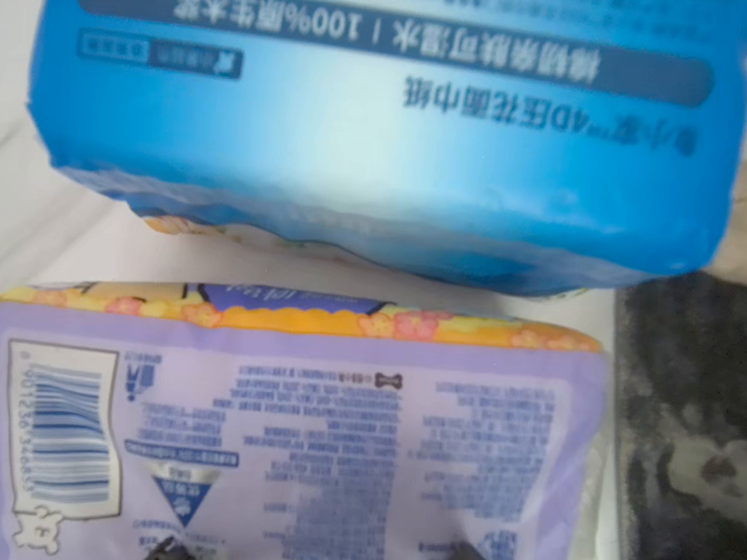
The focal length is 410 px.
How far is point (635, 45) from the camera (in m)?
0.067
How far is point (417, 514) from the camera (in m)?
0.083
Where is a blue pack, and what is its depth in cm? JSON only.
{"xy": [495, 138], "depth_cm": 6.9}
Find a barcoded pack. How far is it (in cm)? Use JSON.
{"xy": [318, 436], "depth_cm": 8.1}
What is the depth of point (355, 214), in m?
0.078
